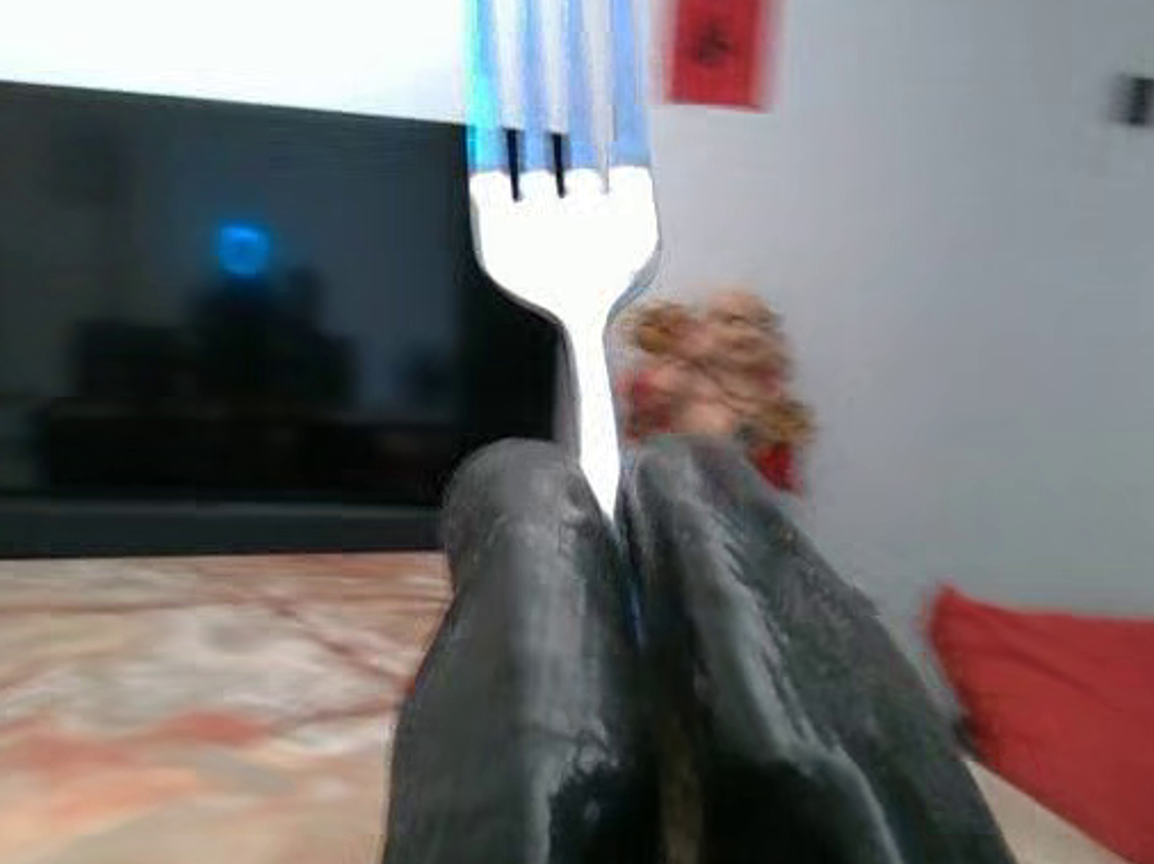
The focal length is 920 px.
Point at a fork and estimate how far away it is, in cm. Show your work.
Location: (571, 249)
Edges: (476, 240), (658, 234)
Size in the image = sqrt((658 - 476)^2 + (240 - 234)^2) = 182 px
Real size ≈ 2.4 cm
Depth = focal length * real size / size in the image = 920 * 2.4 / 182 = 12.1 cm
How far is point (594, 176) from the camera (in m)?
0.12
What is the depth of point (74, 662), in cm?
60.1
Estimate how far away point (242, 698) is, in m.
0.55
